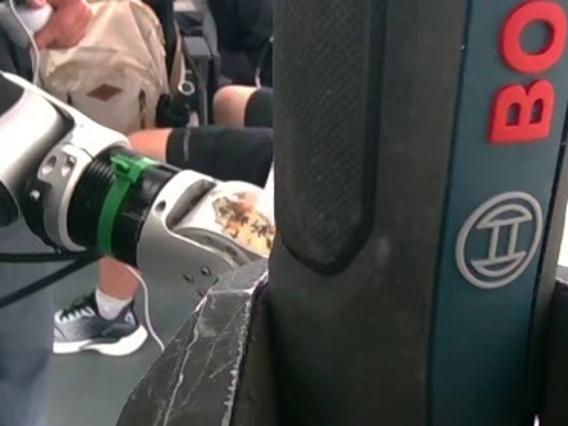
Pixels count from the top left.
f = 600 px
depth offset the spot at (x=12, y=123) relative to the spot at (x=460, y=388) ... 25.3 cm
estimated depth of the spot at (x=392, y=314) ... 6.5 cm
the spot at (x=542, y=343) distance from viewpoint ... 7.3 cm
